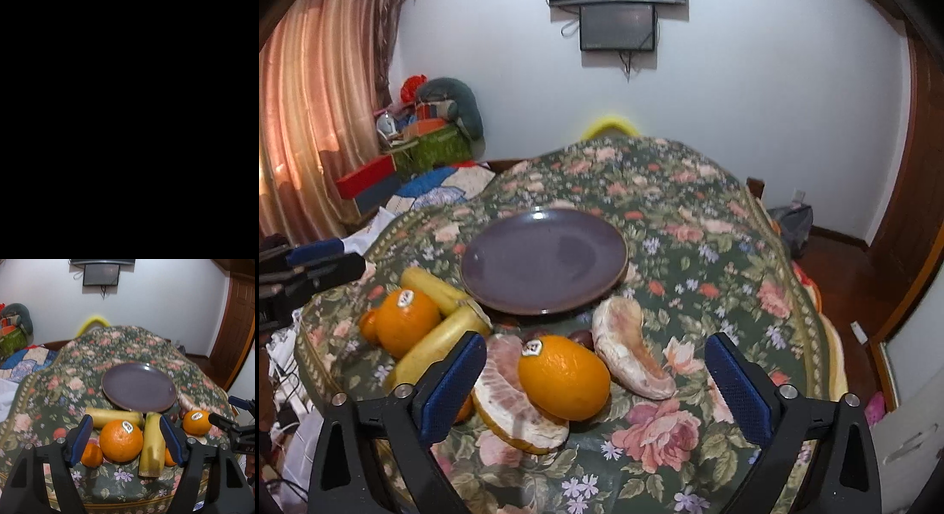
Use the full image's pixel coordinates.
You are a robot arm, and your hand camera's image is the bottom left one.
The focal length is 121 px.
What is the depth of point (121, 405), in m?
0.238
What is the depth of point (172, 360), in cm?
49.2
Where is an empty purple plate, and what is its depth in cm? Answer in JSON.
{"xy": [139, 387], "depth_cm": 31.2}
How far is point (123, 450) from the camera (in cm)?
14.3
